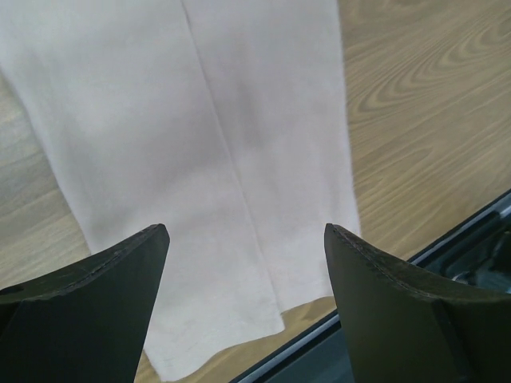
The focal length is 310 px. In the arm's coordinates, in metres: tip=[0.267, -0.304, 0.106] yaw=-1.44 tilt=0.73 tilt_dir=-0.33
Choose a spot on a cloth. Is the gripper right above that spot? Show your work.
Cloth: pixel (190, 116)
Spot straight below the gripper: (203, 189)
Offset right in the image ≈ -0.008 m
Offset up in the image ≈ 0.053 m
Image right, in the arm's axes = (cos(yaw), sin(yaw)) = (cos(-1.44), sin(-1.44)) = (0.130, -0.991)
Image up, in the arm's axes = (-sin(yaw), cos(yaw)) = (0.991, 0.130)
Move = offset right × image right + offset up × image up = -0.008 × (0.130, -0.991) + 0.053 × (0.991, 0.130) = (0.051, 0.015) m
Goal = tip + move = (0.267, -0.304) + (0.051, 0.015) = (0.318, -0.289) m
Length of the move = √(0.051² + 0.015²) = 0.053 m
Lined up (within 0.02 m)? 0.053 ≥ 0.02, so no
